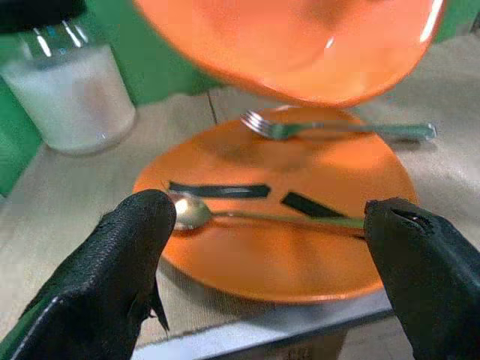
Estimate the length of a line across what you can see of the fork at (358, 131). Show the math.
Physical span ≈ 17.5 cm
Endpoints: (245, 124), (435, 137)
Apparent span = √((435 − 245)² + (137 − 124)²) = 190 px
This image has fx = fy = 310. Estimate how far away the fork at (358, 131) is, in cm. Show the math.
Distance = focal length × physical span / apparent span = 310 × 17.5 / 190 = 28.6 cm
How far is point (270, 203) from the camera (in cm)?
24.1
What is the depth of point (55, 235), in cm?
25.8
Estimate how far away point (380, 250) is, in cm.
9.0
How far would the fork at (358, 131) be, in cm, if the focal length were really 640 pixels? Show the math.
Distance = focal length × physical span / apparent span = 640 × 17.5 / 190 = 58.9 cm
